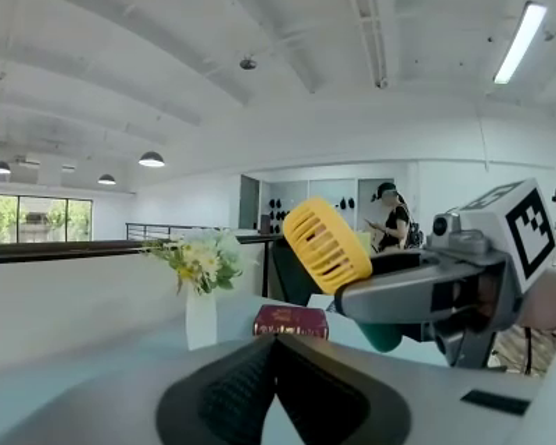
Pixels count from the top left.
Q: Answer this for the image: the spot at pixel x=181, y=83 closer to the camera than the spot at pixel x=244, y=46?
Options: Yes | No
A: No
Q: Relative to the camera, is the spot at pixel x=257, y=149 nearer than the spot at pixel x=323, y=250?
Options: Yes | No
A: No
Q: From where this photo was taken, how far away is the spot at pixel x=240, y=295?
Options: 0.5 metres | 3.8 metres | 0.9 metres | 1.9 metres
A: 0.9 metres
Q: distance from camera to the spot at pixel x=92, y=145?
Options: 2.7 metres | 4.3 metres
A: 4.3 metres
